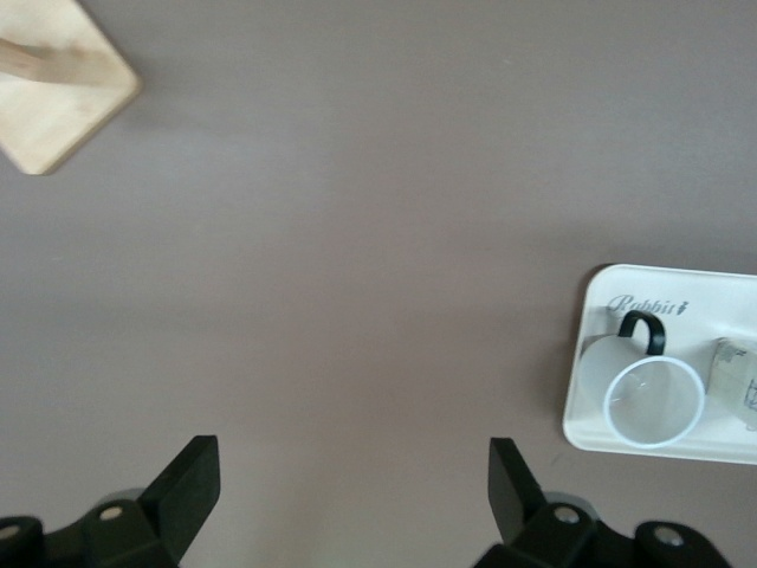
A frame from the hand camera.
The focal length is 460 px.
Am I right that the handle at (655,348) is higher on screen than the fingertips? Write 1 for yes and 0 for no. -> 1
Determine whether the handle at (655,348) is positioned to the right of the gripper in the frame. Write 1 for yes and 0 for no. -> 1
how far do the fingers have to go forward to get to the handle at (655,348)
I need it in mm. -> 269
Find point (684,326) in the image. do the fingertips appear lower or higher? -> lower
